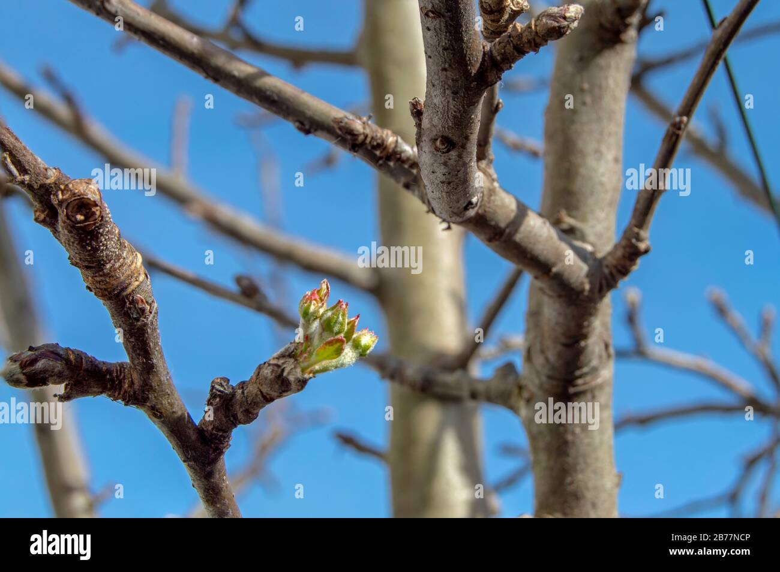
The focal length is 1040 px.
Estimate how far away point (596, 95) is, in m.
0.596
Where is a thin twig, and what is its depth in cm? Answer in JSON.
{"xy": [360, 446], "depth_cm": 74.0}
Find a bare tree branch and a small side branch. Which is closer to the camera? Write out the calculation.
Bare tree branch: pixel (688, 413), depth ≈ 75.1 cm
Small side branch: pixel (452, 381), depth ≈ 67.4 cm
Compare the depths: 67.4 < 75.1
Closer to the camera: small side branch
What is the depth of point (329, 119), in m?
0.496
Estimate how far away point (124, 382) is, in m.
0.412
